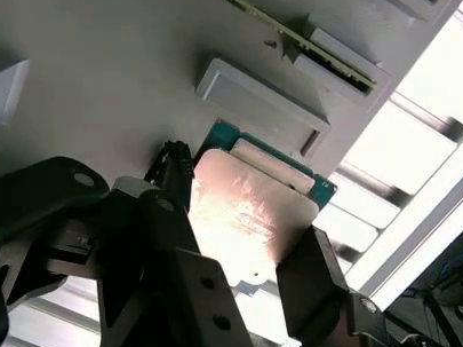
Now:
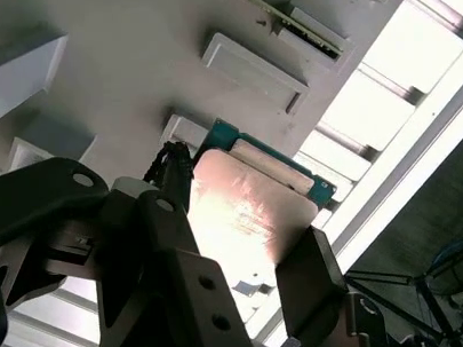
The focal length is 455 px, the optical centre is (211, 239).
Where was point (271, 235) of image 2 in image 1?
moved
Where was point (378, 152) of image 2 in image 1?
[409, 196]
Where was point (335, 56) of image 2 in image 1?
[366, 89]
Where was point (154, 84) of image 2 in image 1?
[139, 118]
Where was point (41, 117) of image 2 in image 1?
[2, 157]
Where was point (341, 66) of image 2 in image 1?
[373, 101]
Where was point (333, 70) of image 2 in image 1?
[362, 105]
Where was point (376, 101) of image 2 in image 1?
[410, 137]
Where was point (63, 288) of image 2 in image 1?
[38, 344]
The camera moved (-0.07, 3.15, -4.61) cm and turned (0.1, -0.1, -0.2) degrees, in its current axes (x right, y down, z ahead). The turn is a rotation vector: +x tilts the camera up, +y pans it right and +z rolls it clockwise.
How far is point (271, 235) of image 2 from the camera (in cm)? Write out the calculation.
Match in image 1: it moved, so can't triangulate
Estimated depth ≈ 15.3 cm
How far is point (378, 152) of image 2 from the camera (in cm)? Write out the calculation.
Match in image 1: (409, 196)
Lens distortion: small
Corrected for the turn = (409, 196) rotated by (-0.1, 0.1, 0.2) degrees = (410, 197)
Parallax in y = 197 - 152 = 45 px
Pixels from centre = 197 - 239 = -42 px
Depth = (focal length * move down - pixels from centre * move ahead) / parallax = (455 * 3.15 - (-42) * (-4.61)) / 45 = (1433.25 - 193.62) / 45 = 1239.63 / 45 = 27.5 cm
